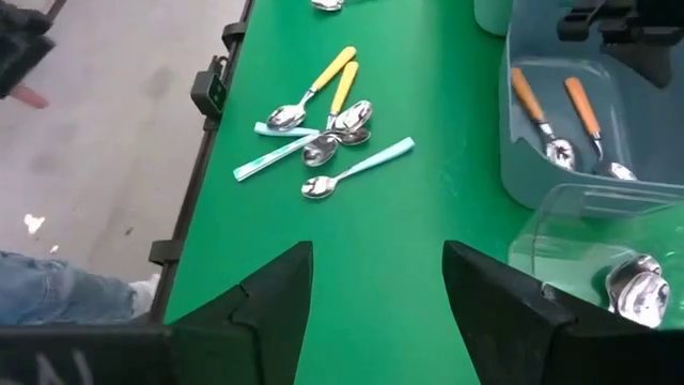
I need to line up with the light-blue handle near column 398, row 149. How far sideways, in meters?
Right by 0.059 meters.
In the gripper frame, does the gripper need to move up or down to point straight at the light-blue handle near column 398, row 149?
Down.
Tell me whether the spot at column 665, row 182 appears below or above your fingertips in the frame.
Above.
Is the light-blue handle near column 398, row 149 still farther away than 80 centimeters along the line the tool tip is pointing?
No.
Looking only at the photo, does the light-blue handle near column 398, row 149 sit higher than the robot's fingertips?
Yes.
